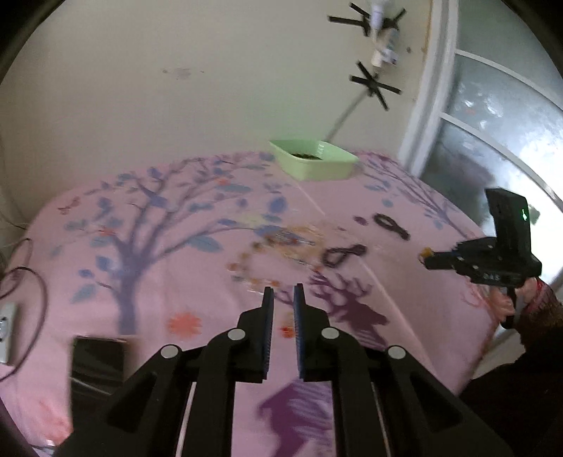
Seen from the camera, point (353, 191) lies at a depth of 43 cm.
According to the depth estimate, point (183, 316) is 19 cm from the camera.
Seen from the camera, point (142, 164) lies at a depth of 40 cm.
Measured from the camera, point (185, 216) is 30 cm away.
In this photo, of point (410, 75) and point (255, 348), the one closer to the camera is point (255, 348).
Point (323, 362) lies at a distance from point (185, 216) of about 30 cm.
